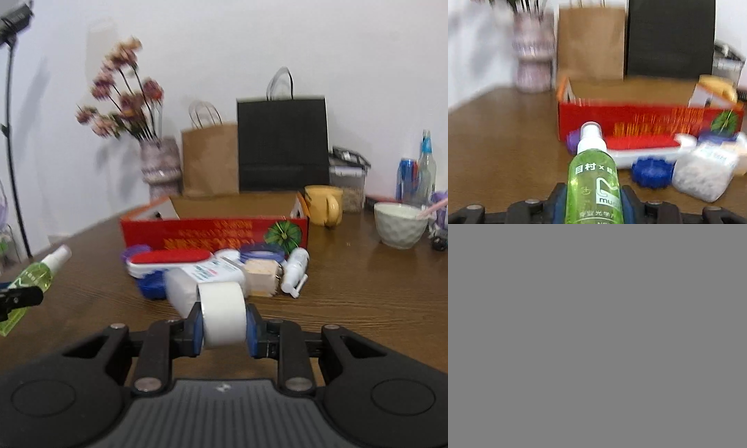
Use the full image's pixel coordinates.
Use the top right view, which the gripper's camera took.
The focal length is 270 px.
<question>Depth of the green spray bottle at pixel 594,200 from the viewer? Give it in inches.</question>
<answer>5.3 in</answer>
<question>Give your best guess for how wide the blue lid at pixel 650,168 is. Give it in inches.</question>
<answer>2.0 in</answer>
